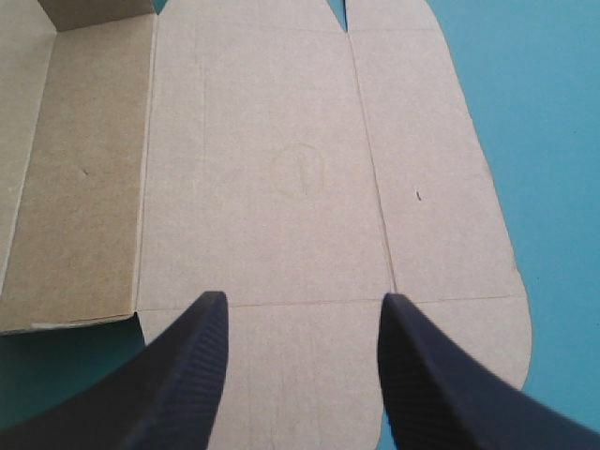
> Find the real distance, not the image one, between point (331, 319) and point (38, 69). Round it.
Roughly 34 cm.
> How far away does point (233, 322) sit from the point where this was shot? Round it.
Approximately 32 cm.
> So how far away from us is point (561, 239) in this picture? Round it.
Estimated at 37 cm.
